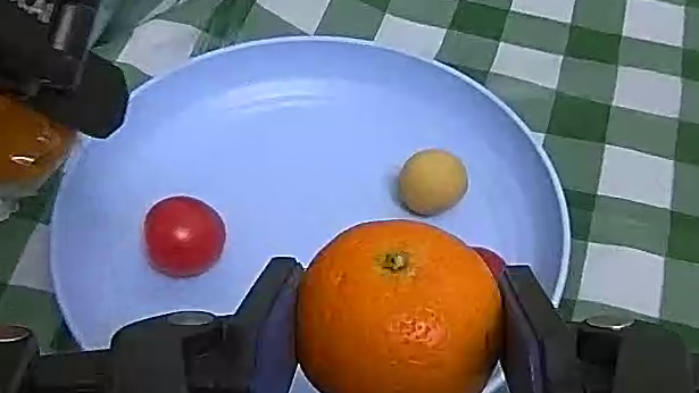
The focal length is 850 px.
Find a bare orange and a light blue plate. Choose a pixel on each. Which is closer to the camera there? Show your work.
Bare orange: at (399, 314), depth ≈ 11.9 cm
Light blue plate: at (292, 134), depth ≈ 37.2 cm
Depths: 11.9 < 37.2
Answer: bare orange
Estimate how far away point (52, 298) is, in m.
0.31
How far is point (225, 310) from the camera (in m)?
0.31
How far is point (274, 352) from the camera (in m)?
0.11
